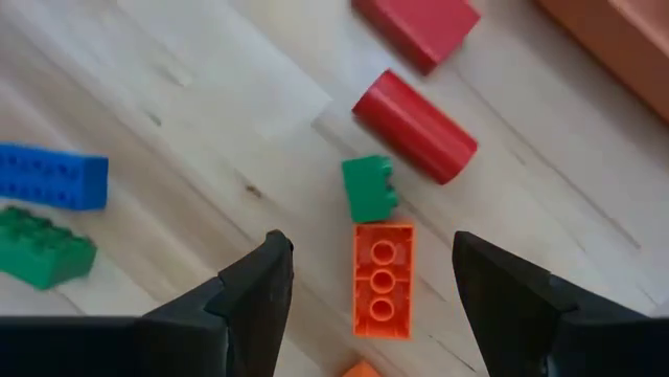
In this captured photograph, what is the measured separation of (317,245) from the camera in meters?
0.204

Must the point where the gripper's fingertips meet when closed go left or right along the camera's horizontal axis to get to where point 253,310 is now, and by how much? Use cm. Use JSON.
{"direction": "left", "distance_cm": 2.9}

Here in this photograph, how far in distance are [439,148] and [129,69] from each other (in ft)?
0.621

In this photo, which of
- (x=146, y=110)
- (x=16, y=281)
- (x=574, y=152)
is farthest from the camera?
(x=16, y=281)

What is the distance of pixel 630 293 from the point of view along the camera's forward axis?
0.187 metres

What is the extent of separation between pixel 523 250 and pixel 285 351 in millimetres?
156

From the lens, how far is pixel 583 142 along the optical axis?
18.0 cm

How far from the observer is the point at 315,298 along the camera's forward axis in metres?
0.209

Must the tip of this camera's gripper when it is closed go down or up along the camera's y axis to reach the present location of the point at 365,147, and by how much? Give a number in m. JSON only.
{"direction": "up", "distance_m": 0.044}

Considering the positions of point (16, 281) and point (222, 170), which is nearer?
point (222, 170)

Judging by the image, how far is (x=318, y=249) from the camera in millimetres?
205

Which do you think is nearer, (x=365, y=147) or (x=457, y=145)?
(x=457, y=145)

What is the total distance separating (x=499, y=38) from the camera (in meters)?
0.178

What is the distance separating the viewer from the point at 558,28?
0.572ft

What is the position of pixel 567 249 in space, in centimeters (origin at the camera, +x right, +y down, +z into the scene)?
(12.7, 3.2, 18.8)

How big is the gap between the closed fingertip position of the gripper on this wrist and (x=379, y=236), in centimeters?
6.9

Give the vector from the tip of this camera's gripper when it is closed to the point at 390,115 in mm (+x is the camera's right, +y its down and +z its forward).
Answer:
(14, -56, 56)

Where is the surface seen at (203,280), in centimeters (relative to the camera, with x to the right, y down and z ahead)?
(-8.7, 5.6, 21.6)

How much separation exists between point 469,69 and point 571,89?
54mm

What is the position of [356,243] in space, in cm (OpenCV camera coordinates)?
(0.9, 2.7, 17.9)

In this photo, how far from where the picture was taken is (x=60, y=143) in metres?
0.216

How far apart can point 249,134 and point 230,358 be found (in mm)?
156

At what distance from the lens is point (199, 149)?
206mm

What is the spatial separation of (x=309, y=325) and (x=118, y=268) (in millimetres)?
133

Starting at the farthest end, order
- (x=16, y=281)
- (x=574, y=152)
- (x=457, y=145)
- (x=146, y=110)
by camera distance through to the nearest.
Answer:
(x=16, y=281) → (x=146, y=110) → (x=574, y=152) → (x=457, y=145)

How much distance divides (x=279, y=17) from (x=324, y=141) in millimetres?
74

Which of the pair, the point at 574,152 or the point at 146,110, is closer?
the point at 574,152
